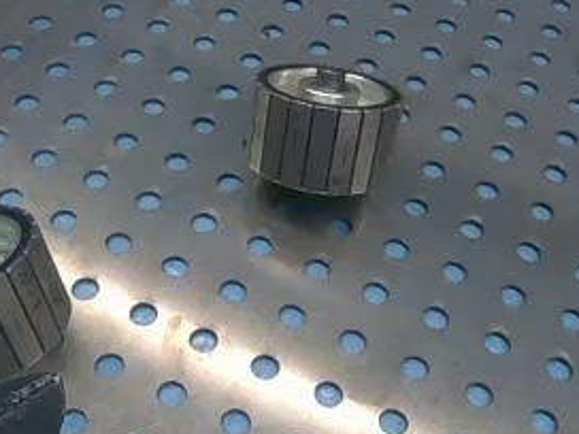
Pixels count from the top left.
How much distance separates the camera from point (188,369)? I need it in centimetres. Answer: 19.5
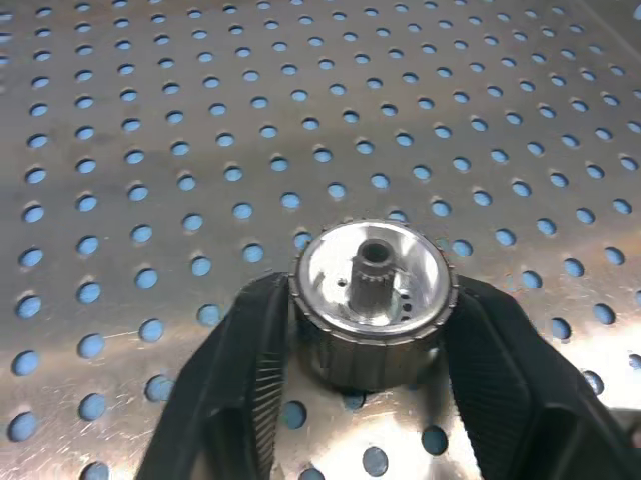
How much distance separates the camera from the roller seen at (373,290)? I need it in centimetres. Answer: 8.2
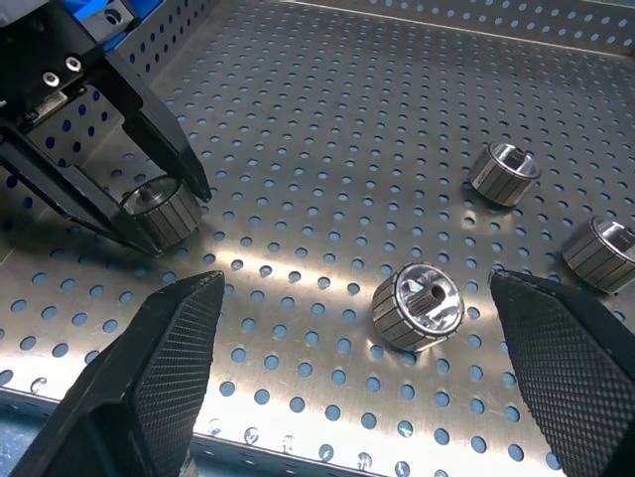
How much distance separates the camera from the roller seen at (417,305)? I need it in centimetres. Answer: 17.2
